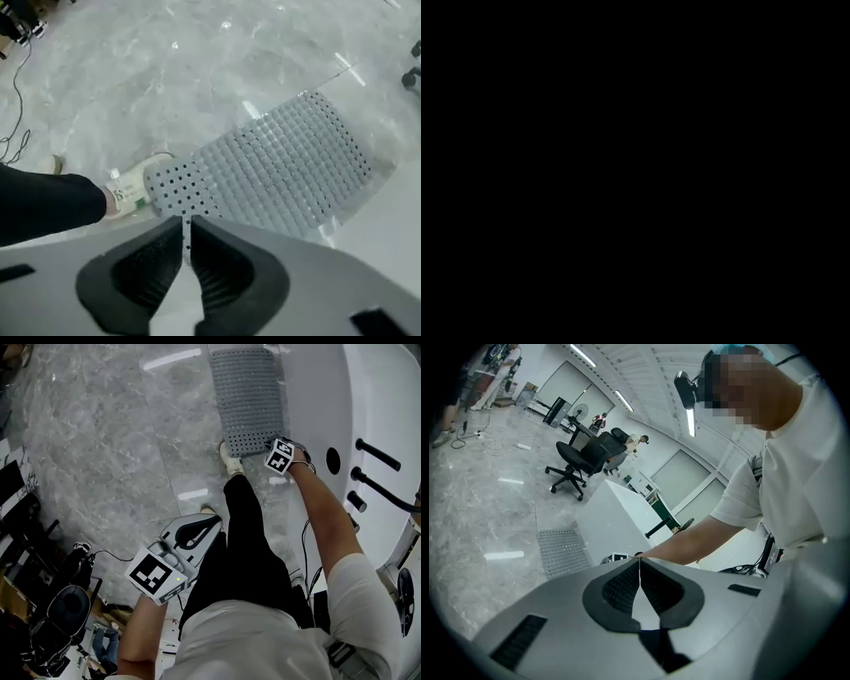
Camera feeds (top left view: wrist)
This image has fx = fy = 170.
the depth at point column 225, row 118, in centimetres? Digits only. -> 50.7
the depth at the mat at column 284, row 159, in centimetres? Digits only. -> 48.1
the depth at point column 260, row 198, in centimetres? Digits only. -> 46.9
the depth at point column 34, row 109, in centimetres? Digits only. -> 55.3
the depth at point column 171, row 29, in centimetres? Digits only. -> 58.3
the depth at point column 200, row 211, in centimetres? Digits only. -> 46.6
